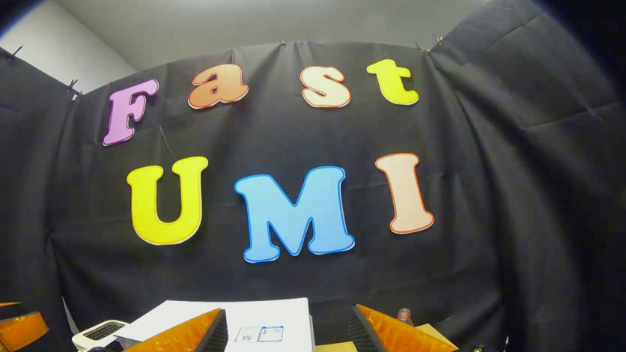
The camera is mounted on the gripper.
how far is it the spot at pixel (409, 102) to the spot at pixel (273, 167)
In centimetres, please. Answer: 59.0 cm.
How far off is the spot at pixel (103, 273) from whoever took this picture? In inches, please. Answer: 20.7 in.
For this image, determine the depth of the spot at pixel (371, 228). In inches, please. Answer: 28.0 in.
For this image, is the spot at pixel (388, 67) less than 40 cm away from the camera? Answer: No.
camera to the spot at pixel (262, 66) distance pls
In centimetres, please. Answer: 82.2 cm.
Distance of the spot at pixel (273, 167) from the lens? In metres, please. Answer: 0.732 m.
